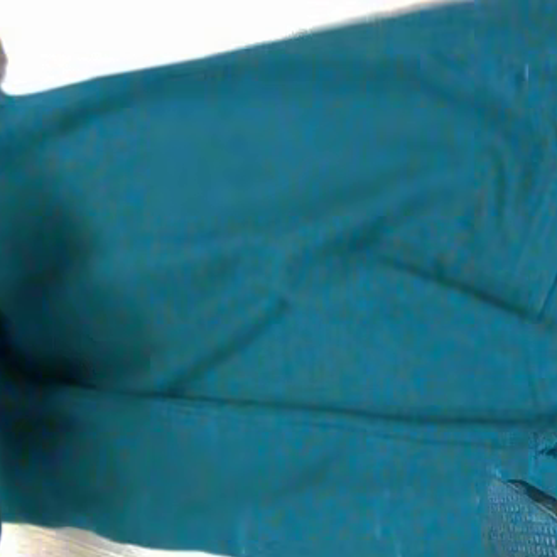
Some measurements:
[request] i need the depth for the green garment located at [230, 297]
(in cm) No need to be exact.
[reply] Roughly 33 cm from the viewpoint.
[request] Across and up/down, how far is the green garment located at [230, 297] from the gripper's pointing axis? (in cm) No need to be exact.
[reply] Move the gripper 2 cm to the left and 6 cm down.
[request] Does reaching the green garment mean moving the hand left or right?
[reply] Going by the photo, left.
